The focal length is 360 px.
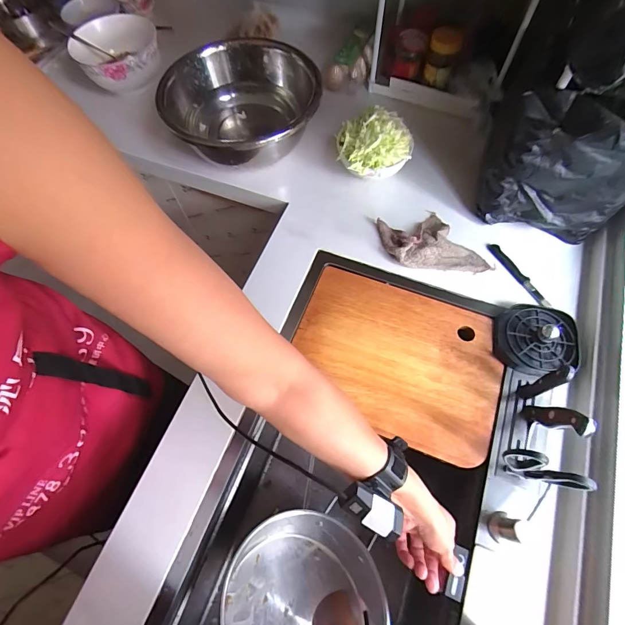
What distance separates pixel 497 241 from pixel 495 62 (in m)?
0.390

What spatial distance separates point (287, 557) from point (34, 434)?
42.6 centimetres

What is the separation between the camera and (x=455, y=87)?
2.651 ft

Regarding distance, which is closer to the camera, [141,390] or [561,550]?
[561,550]

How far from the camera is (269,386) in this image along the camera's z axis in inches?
12.76

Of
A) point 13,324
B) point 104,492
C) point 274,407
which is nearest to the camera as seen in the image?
point 13,324

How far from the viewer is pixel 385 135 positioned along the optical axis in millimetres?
674

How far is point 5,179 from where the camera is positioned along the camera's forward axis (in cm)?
15.1

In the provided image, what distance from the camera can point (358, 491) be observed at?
1.242 feet

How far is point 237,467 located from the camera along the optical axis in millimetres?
576

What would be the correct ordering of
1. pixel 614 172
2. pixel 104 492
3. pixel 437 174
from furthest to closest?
pixel 437 174, pixel 104 492, pixel 614 172

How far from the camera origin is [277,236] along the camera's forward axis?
714 millimetres

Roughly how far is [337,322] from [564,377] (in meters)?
0.340

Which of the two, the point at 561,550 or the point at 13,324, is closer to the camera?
the point at 13,324

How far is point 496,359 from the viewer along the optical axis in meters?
0.599

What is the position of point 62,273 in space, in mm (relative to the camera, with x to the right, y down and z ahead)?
(-135, -21, 192)

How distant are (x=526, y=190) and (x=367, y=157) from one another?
0.289 m

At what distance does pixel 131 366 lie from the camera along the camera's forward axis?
2.104ft

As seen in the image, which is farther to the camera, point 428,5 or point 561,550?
point 428,5

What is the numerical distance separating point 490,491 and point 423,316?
0.946 ft

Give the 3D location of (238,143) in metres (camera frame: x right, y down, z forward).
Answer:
(-0.135, -0.310, 0.654)

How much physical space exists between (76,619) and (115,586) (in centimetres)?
4.9

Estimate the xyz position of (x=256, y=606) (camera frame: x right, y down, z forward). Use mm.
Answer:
(-84, 437, 529)
